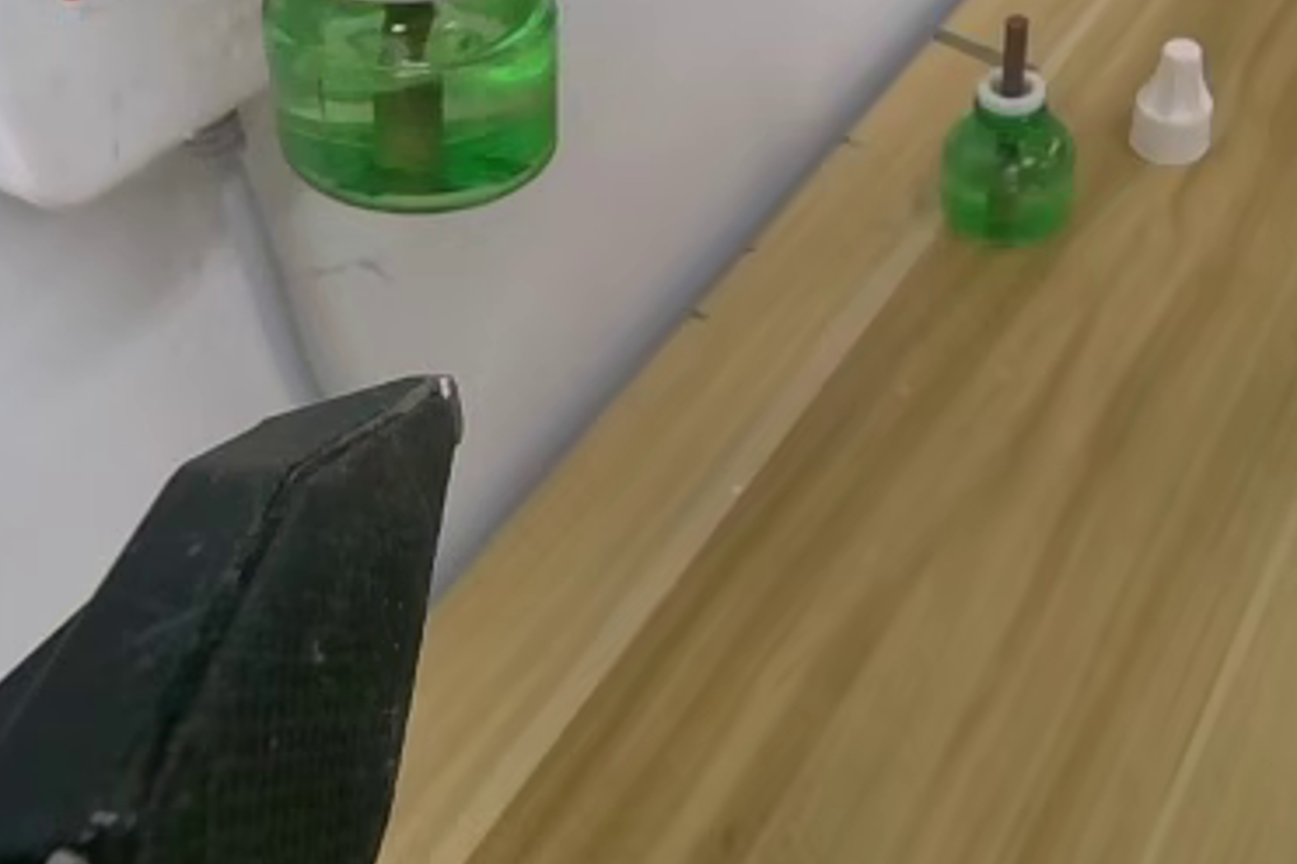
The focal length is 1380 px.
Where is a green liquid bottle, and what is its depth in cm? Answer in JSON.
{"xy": [414, 103], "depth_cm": 19.1}
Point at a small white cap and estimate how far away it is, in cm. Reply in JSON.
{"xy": [1176, 110], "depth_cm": 48.1}
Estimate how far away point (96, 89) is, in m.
0.204
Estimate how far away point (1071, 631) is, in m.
0.367
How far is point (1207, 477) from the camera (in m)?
0.397
